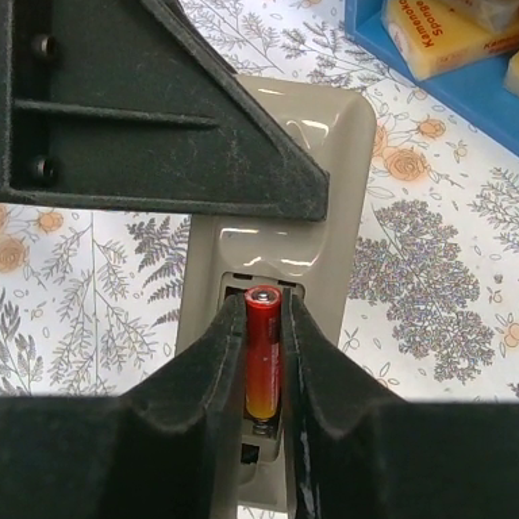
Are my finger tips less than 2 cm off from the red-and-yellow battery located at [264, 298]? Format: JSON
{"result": true}
